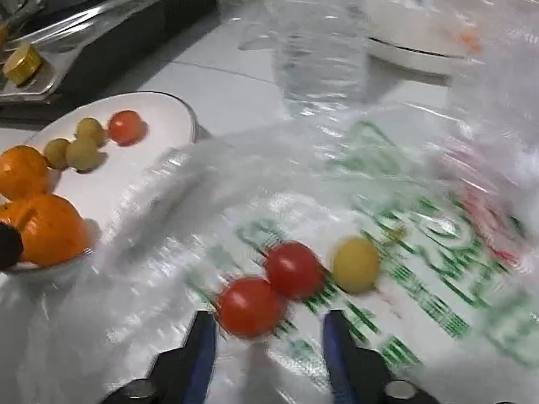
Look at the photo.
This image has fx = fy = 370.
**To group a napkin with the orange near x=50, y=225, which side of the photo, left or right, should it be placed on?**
Left

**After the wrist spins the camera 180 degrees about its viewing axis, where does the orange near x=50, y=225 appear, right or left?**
Right

